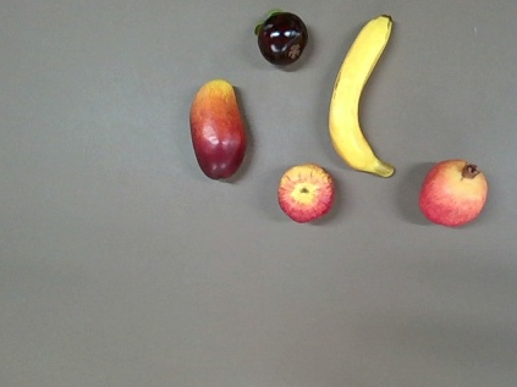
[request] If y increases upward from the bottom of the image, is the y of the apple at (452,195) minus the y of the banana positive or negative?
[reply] negative
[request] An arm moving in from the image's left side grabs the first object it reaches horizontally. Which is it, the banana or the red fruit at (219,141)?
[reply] the red fruit
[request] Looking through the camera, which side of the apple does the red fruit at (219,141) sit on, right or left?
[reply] left
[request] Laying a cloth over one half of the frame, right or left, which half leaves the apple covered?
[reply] right
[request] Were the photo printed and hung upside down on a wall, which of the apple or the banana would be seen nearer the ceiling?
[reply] the apple
